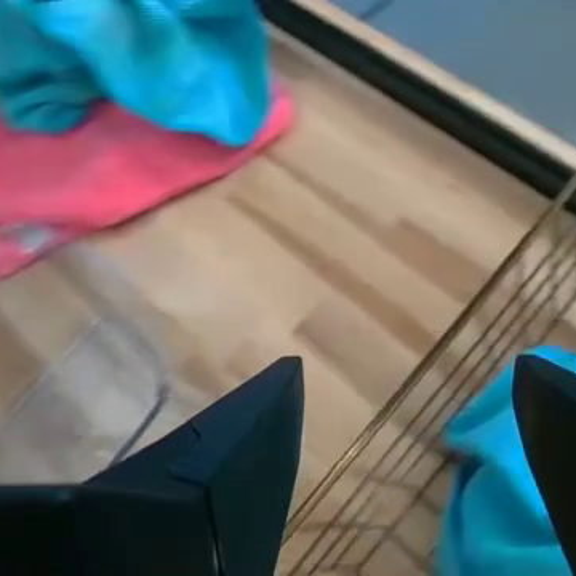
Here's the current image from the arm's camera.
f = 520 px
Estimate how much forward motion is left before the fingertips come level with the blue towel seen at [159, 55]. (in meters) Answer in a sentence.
The forward distance from the fingertips along the approach axis to the blue towel seen at [159, 55] is 0.296 metres.
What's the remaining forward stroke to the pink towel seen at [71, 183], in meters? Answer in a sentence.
Along the tool axis, the pink towel seen at [71, 183] sits beyond the tool tip by 0.293 metres.
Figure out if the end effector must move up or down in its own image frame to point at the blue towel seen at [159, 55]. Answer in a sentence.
Seen from the hand camera, aiming at the blue towel seen at [159, 55] calls for a shift up.
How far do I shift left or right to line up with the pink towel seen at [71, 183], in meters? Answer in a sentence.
To line the gripper up with the pink towel seen at [71, 183], it needs to move 0.234 metres left.
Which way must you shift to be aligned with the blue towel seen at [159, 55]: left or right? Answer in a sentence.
From the hand's current position, the blue towel seen at [159, 55] is to the left.
